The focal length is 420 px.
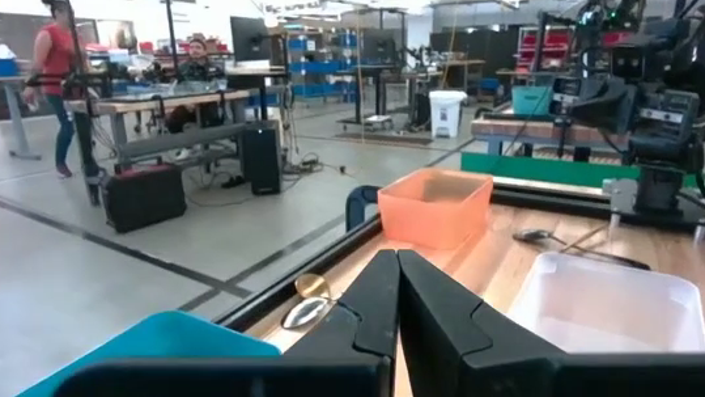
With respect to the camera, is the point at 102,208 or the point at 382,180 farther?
the point at 382,180

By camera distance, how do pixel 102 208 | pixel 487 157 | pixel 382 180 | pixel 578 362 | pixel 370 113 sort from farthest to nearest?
pixel 370 113 > pixel 382 180 > pixel 102 208 > pixel 487 157 > pixel 578 362

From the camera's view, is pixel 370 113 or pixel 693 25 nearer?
pixel 693 25

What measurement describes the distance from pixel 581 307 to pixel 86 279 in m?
2.61

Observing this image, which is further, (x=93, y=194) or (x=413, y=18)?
(x=413, y=18)

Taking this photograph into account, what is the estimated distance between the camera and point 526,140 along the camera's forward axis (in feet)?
5.71

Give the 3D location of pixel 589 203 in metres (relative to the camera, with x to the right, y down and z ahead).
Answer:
(0.402, 0.009, 0.708)

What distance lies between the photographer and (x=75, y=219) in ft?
10.66

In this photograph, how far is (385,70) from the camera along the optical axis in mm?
5537

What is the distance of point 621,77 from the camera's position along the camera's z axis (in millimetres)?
529

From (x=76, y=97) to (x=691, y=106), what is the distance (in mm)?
4069

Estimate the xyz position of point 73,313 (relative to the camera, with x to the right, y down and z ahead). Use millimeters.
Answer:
(-1342, 555, 2047)

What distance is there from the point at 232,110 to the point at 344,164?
1.29 meters

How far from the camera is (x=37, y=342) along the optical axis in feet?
6.00

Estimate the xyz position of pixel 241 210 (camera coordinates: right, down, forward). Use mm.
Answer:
(-895, 96, 3437)

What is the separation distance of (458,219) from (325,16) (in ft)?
17.49

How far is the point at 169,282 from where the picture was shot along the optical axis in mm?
2335

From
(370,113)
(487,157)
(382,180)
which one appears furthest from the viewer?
(370,113)

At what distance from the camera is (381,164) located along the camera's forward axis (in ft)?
15.10

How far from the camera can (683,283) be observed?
0.36 metres

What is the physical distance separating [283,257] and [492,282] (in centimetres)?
219.9

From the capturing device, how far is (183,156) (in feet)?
13.12

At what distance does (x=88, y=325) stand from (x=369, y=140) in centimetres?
430.0
